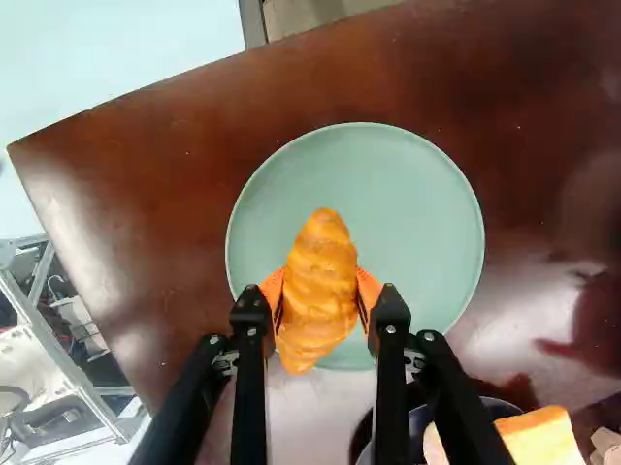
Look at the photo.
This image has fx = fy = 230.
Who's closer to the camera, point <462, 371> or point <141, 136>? I'd say point <462, 371>.
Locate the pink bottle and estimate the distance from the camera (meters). This photo doesn't show any pink bottle.
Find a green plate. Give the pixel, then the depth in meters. <418, 194>, 0.225 metres
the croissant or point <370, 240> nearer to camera It's the croissant.
